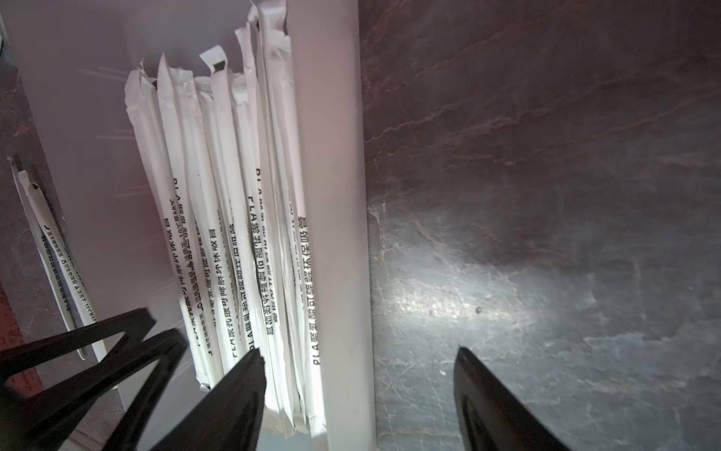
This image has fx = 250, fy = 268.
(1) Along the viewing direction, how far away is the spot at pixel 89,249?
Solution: 15.7 centimeters
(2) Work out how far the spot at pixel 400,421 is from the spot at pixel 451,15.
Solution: 21.2 centimeters
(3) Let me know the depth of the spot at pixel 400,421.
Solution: 16.5 centimeters
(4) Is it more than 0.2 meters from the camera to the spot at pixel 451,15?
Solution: nope
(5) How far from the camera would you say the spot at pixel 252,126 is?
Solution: 14.3 centimeters
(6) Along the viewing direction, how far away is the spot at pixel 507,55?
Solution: 10.3 centimeters
